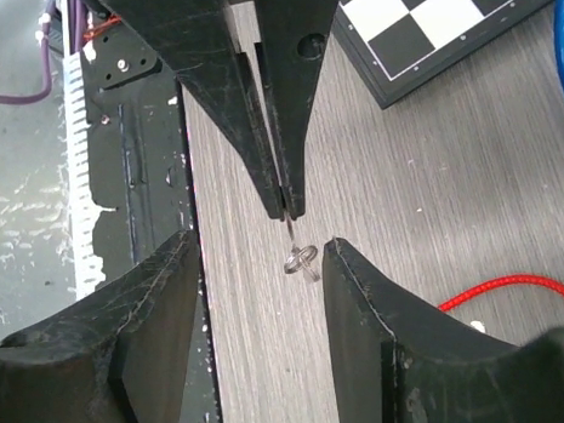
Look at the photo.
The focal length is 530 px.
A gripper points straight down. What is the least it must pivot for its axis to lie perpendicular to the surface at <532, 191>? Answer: 0 deg
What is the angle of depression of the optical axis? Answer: 65 deg
